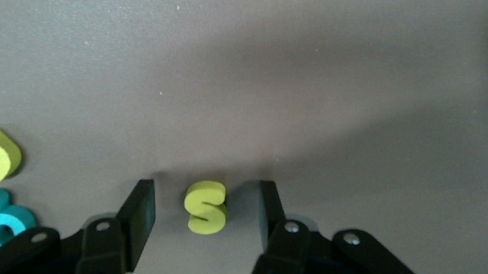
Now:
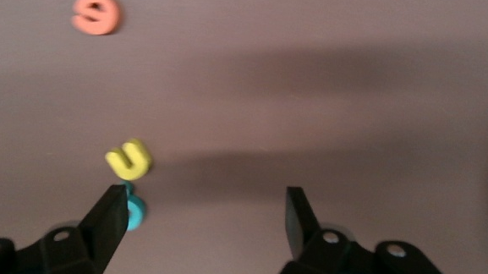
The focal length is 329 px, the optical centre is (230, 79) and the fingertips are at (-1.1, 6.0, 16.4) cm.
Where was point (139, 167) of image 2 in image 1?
[1, 164]
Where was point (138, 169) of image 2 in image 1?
[1, 167]
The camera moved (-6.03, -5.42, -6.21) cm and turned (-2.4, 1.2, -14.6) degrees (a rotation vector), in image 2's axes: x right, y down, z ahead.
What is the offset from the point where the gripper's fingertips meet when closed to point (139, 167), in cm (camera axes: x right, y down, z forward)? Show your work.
Same point in image 1: (1, 164)
Lens distortion: small
Without the rotation = (1, 164) rotated by (2.4, -1.2, 14.6) degrees = (-20, 89)
Shift in x = -20 - 139 = -159 px
Pixels from centre = -20 - 230 = -250 px
Depth = (focal length · move right - pixels from centre · move ahead) / shift = (329 · (-6.03) - (-250) · (-6.21)) / (-159) = (-1983.87 - 1552.5) / (-159) = -3536.37 / (-159) = 22.2 cm
Right of the camera = (x - centre x) · depth / focal length = (139 - 230) · 22.2 / 329 = -6.1 cm
Down from the camera = (y - centre y) · depth / focal length = (167 - 79) · 22.2 / 329 = 5.9 cm
Offset = (right, down, depth) - fingertips = (-6.1, 5.9, 22.2) - (-1.1, 6.0, 16.4) = (-5.0, -0.1, 5.8) cm
Between the fingers? no
